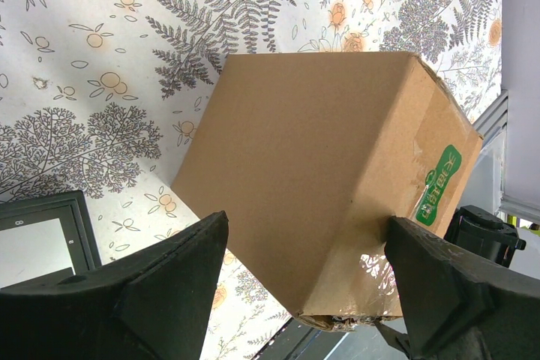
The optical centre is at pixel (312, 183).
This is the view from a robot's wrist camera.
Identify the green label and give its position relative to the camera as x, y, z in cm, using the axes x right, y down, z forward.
(6.3, -0.2, 16.2)

